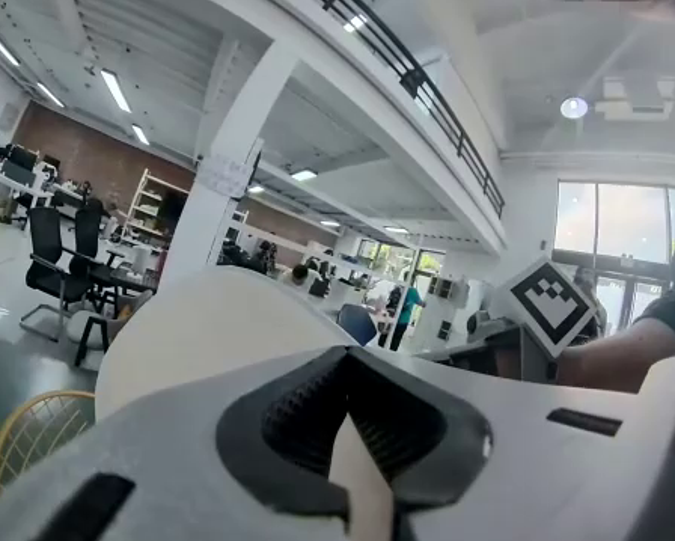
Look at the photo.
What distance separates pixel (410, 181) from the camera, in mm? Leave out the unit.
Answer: 3020
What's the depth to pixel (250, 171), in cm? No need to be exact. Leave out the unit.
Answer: 118
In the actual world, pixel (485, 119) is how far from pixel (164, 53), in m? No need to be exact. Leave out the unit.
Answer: 5.38
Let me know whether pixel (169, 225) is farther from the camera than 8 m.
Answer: no
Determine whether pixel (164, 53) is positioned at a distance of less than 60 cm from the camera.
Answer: no
